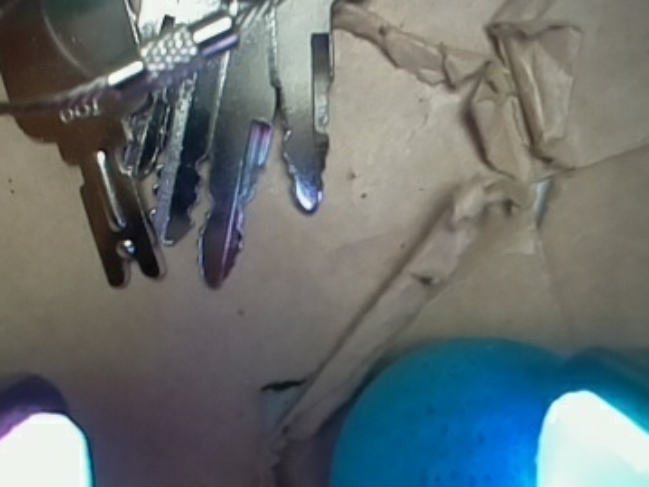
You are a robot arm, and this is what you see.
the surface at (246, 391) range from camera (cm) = 10
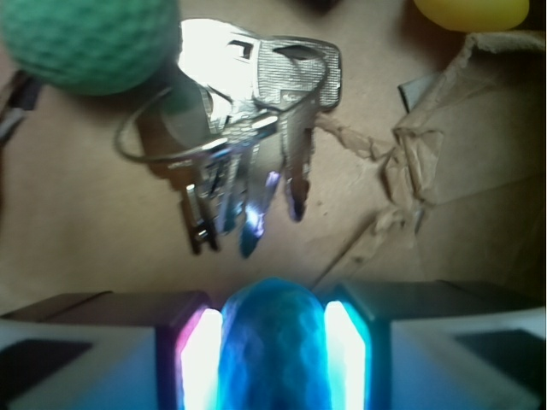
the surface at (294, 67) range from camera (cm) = 8
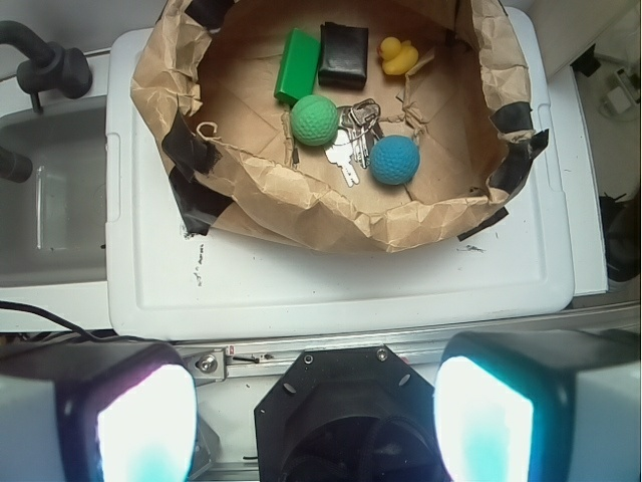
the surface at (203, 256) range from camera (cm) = 29
